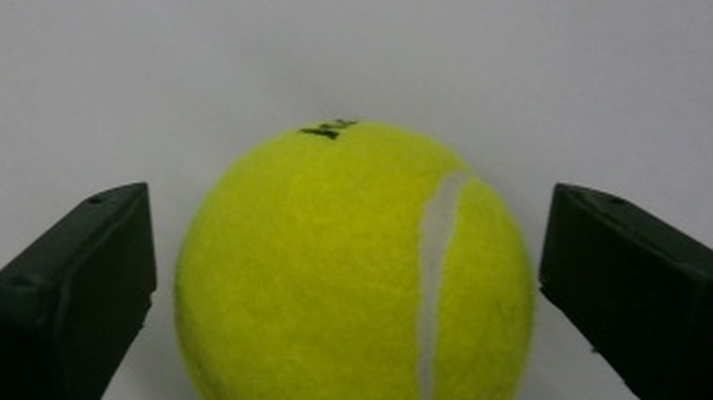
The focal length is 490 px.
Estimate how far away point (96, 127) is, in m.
0.146
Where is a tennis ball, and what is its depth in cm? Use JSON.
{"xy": [351, 283], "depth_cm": 6.8}
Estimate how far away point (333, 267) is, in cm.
6.8
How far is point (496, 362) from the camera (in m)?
0.074
